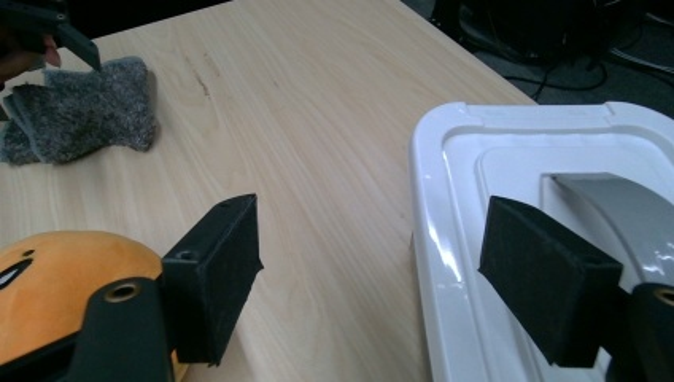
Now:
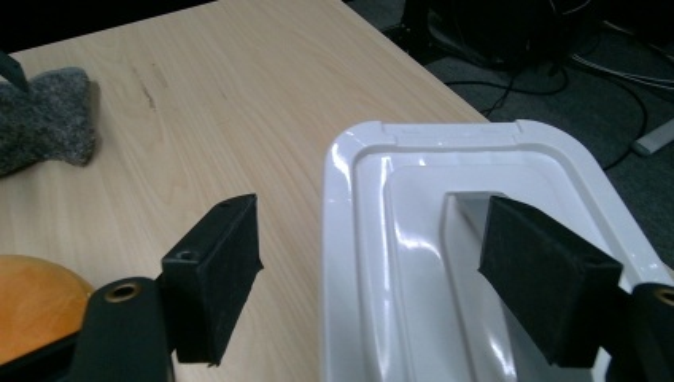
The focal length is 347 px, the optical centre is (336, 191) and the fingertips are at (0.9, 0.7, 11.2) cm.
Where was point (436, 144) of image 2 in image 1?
[524, 125]
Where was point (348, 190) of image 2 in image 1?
[441, 168]
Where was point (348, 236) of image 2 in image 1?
[446, 213]
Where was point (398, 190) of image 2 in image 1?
[491, 169]
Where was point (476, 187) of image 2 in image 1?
[572, 168]
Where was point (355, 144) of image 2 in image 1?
[442, 124]
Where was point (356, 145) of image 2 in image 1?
[444, 126]
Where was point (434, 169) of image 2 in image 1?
[525, 150]
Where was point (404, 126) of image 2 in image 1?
[489, 108]
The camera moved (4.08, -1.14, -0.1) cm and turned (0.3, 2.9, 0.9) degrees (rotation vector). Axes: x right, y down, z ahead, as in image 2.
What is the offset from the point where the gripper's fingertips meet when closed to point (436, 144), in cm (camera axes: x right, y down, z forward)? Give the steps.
In image 1: (524, 125)
Lens distortion: small
Corrected for the turn = (524, 125) rotated by (-0.3, -2.9, -0.9) degrees = (501, 126)
Parallax in x = 501 - 436 = 65 px
Pixels from centre = 501 - 336 = 165 px
Depth = (focal length * move right - pixels from centre * move ahead) / parallax = (347 * 4.08 - 165 * (-0.1)) / 65 = (1415.76 - (-16.5)) / 65 = 1432.26 / 65 = 22.0 cm
Right of the camera = (x - centre x) * depth / focal length = (436 - 336) * 22.0 / 347 = 6.3 cm
Down from the camera = (y - centre y) * depth / focal length = (144 - 191) * 22.0 / 347 = -3.0 cm
From the fingertips = (right, down, depth) - fingertips = (6.3, -3.0, 22.0) - (0.9, 0.7, 11.2) = (5.4, -3.7, 10.8) cm
Between the fingers? no
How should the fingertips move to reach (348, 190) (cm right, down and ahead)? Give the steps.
In image 1: (441, 168)
Lens distortion: small
Corrected for the turn = (441, 168) rotated by (-0.3, -2.9, -0.9) degrees = (422, 169)
Parallax in x = 422 - 348 = 74 px
Pixels from centre = 422 - 336 = 86 px
Depth = (focal length * move right - pixels from centre * move ahead) / parallax = (347 * 4.08 - 86 * (-0.1)) / 74 = (1415.76 - (-8.6)) / 74 = 1424.36 / 74 = 19.2 cm
Right of the camera = (x - centre x) * depth / focal length = (348 - 336) * 19.2 / 347 = 0.7 cm
Down from the camera = (y - centre y) * depth / focal length = (190 - 191) * 19.2 / 347 = -0.1 cm
From the fingertips = (right, down, depth) - fingertips = (0.7, -0.1, 19.2) - (0.9, 0.7, 11.2) = (-0.2, -0.8, 8.0) cm
Between the fingers? no
